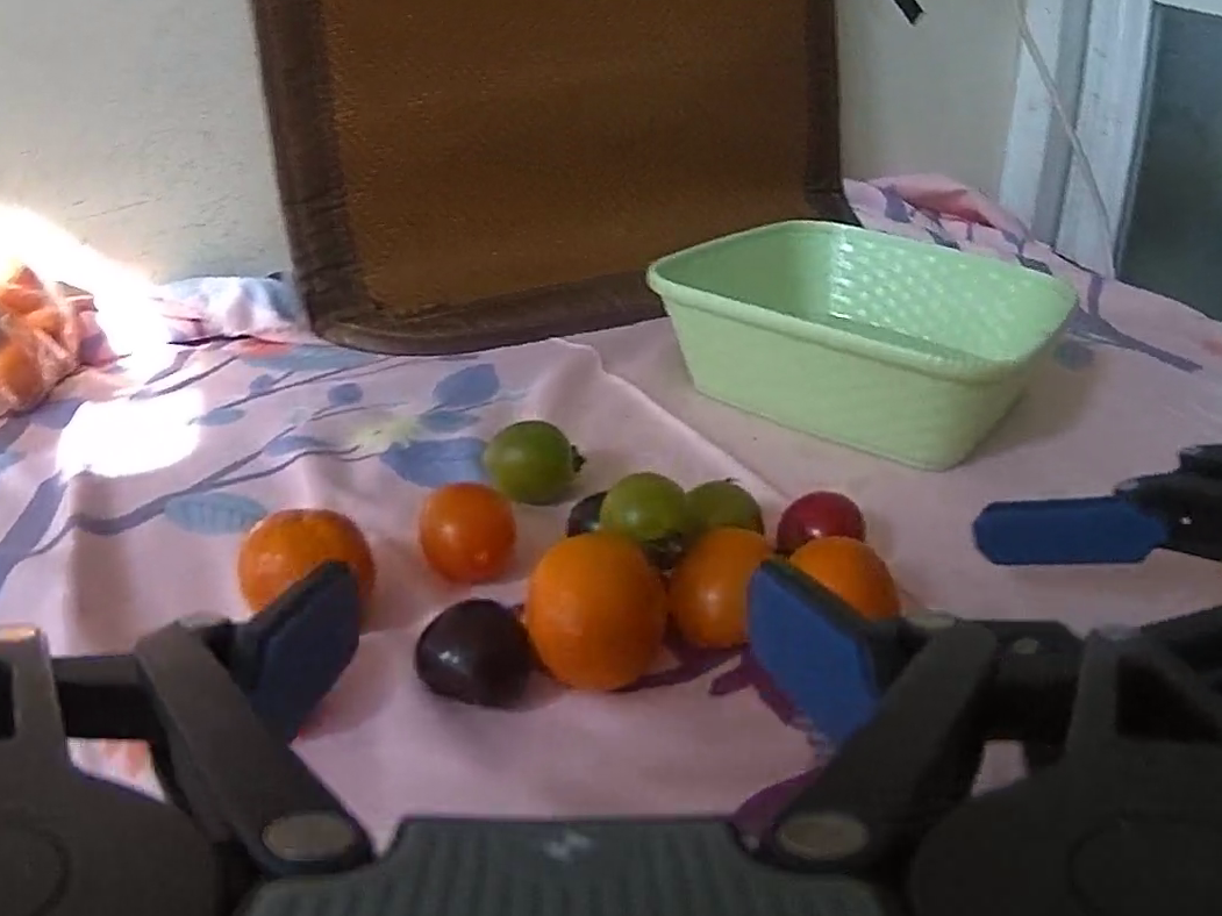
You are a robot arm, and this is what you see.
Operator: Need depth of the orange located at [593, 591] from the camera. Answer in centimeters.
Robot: 20.7 centimeters
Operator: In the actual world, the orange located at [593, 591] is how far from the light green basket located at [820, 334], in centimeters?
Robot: 15.0 centimeters
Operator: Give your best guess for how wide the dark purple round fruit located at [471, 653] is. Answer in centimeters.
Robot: 2.9 centimeters
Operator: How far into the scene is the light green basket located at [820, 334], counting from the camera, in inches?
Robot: 12.2 inches
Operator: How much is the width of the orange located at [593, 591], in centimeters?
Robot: 3.6 centimeters
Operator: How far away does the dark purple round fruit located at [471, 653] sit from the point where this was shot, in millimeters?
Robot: 207 millimeters
